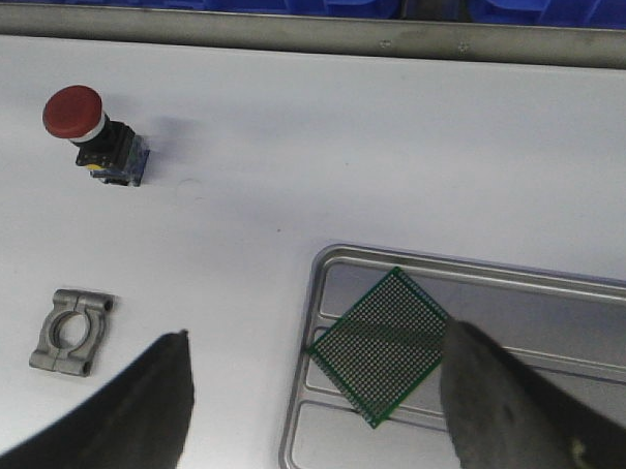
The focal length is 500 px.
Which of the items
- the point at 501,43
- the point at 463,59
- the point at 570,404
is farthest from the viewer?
the point at 463,59

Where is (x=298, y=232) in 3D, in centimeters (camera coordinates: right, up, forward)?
(-1.0, 0.1, 34.5)

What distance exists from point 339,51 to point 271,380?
0.247 metres

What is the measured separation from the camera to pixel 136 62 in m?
0.419

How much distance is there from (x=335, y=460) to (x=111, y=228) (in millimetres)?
219

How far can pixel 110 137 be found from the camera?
0.339 m

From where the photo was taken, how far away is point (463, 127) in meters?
0.355

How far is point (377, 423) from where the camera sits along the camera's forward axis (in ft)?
0.962

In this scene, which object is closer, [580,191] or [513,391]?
[513,391]

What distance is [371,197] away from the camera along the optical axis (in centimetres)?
34.6

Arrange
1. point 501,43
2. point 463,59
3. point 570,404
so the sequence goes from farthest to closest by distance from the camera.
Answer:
point 463,59, point 501,43, point 570,404

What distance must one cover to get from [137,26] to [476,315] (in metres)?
0.337

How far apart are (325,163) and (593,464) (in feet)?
1.012

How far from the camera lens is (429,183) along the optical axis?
0.344 meters

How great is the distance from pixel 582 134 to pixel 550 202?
2.17 inches

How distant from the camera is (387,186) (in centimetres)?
34.8

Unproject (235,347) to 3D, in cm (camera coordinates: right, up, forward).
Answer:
(-4.9, -7.2, 32.3)

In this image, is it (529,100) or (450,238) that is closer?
(450,238)

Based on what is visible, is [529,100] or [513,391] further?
[529,100]

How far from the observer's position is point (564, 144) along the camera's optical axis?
0.339 m

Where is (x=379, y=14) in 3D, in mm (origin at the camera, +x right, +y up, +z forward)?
(47, 157, 361)

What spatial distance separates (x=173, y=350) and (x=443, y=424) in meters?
0.227

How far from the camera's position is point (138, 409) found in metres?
0.086
